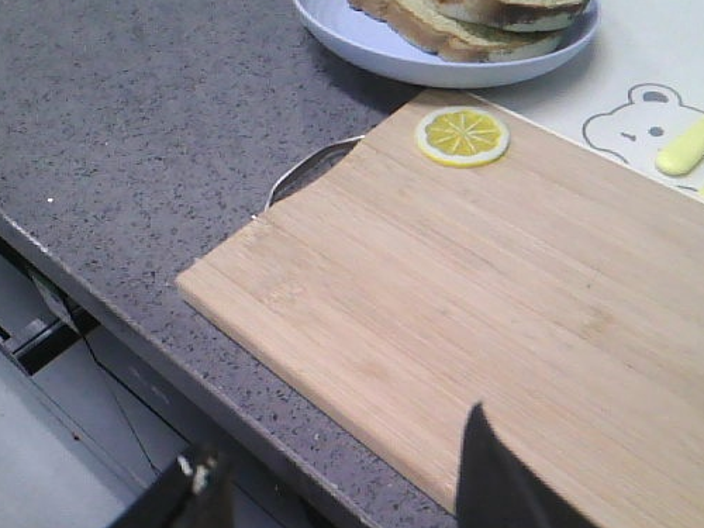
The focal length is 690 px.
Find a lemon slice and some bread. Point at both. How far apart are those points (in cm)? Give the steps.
Lemon slice: at (458, 135), depth ≈ 43.9 cm
Bread: at (514, 4), depth ≈ 44.7 cm
Difference in the image plane ≈ 9.3 cm
Depth difference = 44.7 − 43.9 = 0.8 cm
Total distance = √(difference in the image plane² + depth difference²) = √(9.3² + 0.8²) = 9.3 cm
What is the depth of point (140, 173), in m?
0.45
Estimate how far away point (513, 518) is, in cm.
8.6
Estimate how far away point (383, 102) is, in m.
0.50
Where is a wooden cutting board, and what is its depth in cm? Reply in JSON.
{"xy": [545, 283], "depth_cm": 36.6}
